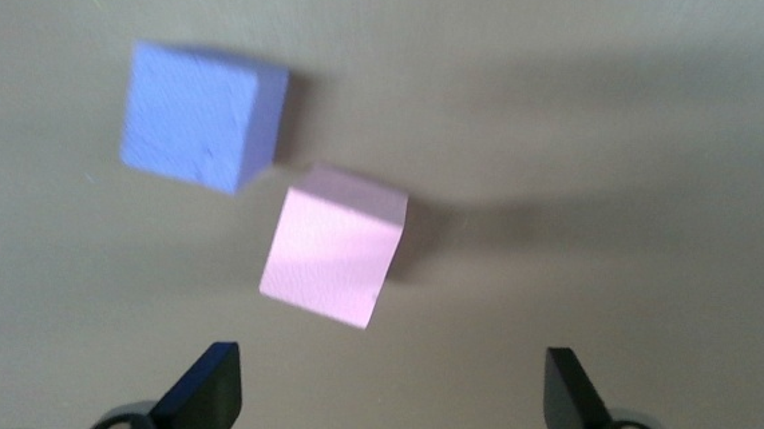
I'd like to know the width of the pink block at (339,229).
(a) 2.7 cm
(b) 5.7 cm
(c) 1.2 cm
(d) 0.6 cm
(b) 5.7 cm
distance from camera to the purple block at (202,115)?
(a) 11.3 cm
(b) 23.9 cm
(b) 23.9 cm
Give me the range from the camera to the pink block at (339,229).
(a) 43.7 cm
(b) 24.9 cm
(b) 24.9 cm
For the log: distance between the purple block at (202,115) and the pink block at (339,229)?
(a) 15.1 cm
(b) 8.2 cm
(b) 8.2 cm
